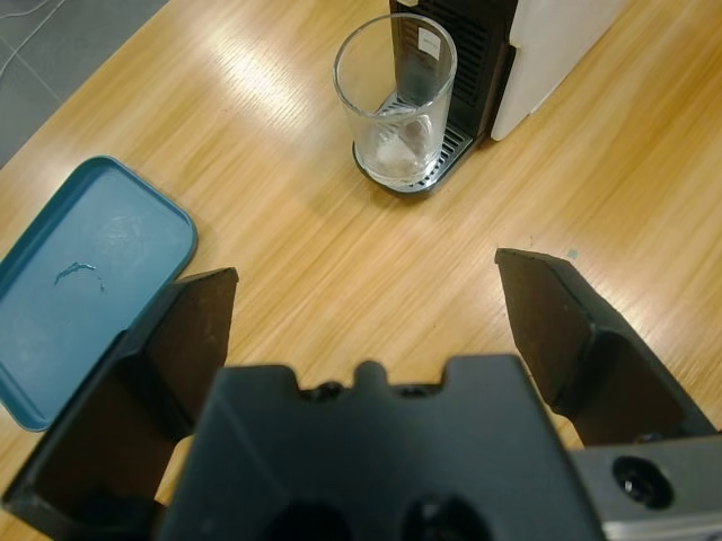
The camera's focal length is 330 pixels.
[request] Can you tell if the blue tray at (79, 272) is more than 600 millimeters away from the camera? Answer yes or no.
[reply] No
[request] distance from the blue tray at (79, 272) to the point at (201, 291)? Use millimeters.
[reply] 320 millimeters
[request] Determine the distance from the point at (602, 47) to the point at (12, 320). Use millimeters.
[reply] 618 millimeters
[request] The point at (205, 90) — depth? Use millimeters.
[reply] 349 millimeters
